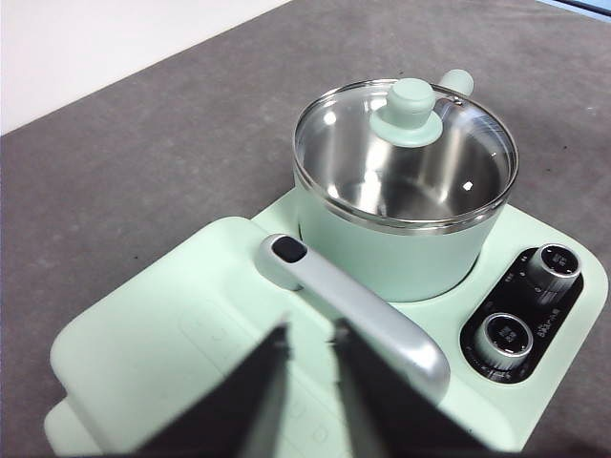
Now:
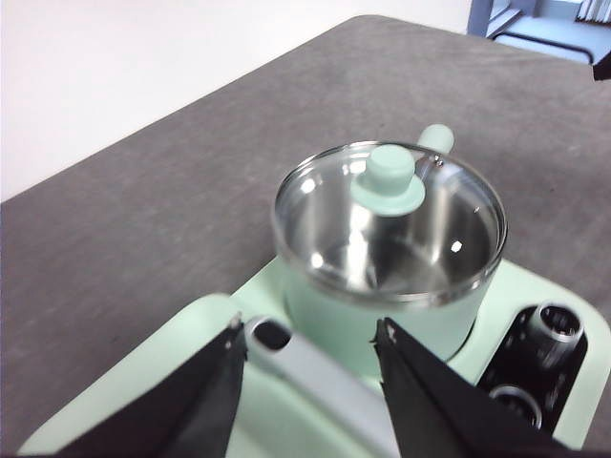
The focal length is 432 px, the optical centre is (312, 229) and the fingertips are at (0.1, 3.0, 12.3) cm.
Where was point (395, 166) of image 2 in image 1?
[417, 98]
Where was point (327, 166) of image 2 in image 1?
[349, 101]
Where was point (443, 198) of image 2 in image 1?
[458, 139]
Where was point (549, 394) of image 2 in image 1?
[541, 325]
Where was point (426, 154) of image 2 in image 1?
[446, 94]
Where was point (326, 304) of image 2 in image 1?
[340, 228]
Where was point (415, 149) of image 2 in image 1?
[436, 89]
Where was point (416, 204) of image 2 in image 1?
[432, 139]
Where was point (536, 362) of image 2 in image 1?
[532, 297]
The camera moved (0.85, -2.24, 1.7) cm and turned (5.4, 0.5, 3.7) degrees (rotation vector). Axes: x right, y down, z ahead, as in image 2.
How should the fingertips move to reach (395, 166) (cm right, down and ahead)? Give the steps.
Match in image 1: (417, 98)
Lens distortion: small
Without the rotation = (417, 98) rotated by (-5.4, -0.5, -3.7) degrees = (403, 135)
Disparity in y = 135 - 166 = -31 px
Pixels from centre = 135 - 229 = -94 px
Depth = (focal length × move down - pixels from centre × move ahead) / disparity = (432 × (-2.24) - (-94) × 1.7) / (-31) = (-967.68 - (-159.8)) / (-31) = -807.88 / (-31) = 26.1 cm
Right of the camera = (x - centre x) × depth / focal length = (395 - 312) × 26.1 / 432 = 5.0 cm
Down from the camera = (y - centre y) × depth / focal length = (166 - 229) × 26.1 / 432 = -3.8 cm
Offset = (right, down, depth) - fingertips = (5.0, -3.8, 26.1) - (0.1, 3.0, 12.3) = (4.9, -6.8, 13.8) cm
Between the fingers? no
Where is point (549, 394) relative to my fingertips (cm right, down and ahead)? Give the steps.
Match in image 1: (541, 325)
Lens distortion: small
Without the rotation = (541, 325) rotated by (-5.4, -0.5, -3.7) degrees = (549, 353)
Disparity in y = 353 - 394 = -41 px
Pixels from centre = 353 - 229 = 124 px
Depth = (focal length × move down - pixels from centre × move ahead) / disparity = (432 × (-2.24) - 124 × 1.7) / (-41) = (-967.68 - 210.8) / (-41) = -1178.48 / (-41) = 28.7 cm
Right of the camera ≈ 15.5 cm
Down from the camera ≈ 10.9 cm
Offset = (right, down, depth) - fingertips = (15.5, 10.9, 28.7) - (0.1, 3.0, 12.3) = (15.4, 7.9, 16.4) cm
Between the fingers? no
